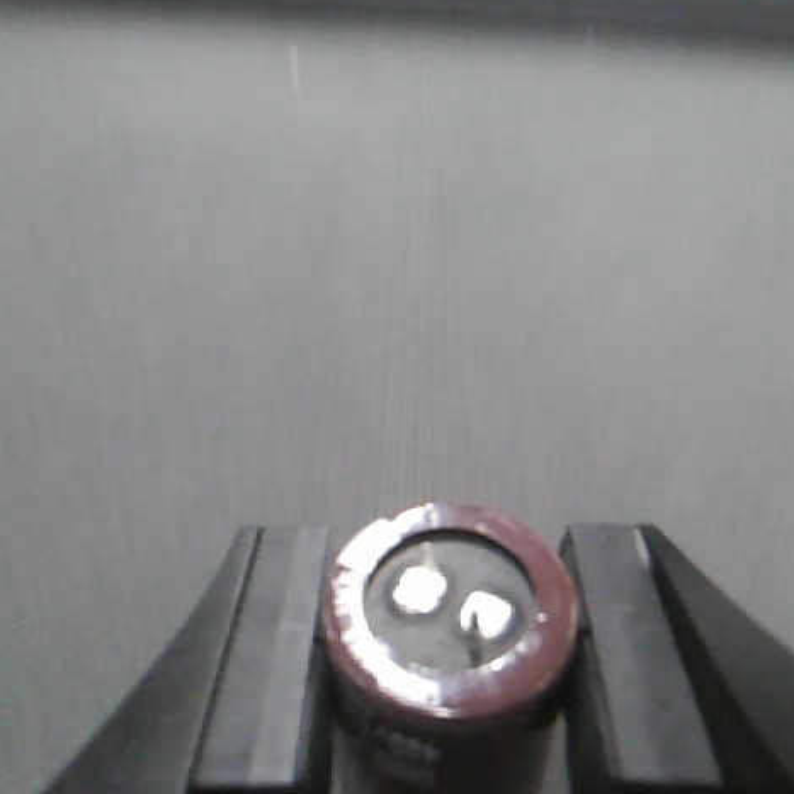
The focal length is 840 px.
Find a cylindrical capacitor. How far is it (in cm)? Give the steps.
Location: (449, 606)
Opposite edges: (327, 648), (572, 648)
Apparent size = 572 - 327 = 245 px
True size ~ 2.7 cm
Distance = focal length * true size / apparent size = 840 * 2.7 / 245 = 9.3 cm
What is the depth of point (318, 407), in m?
0.26
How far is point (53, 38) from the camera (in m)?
0.55
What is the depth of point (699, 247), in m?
0.40
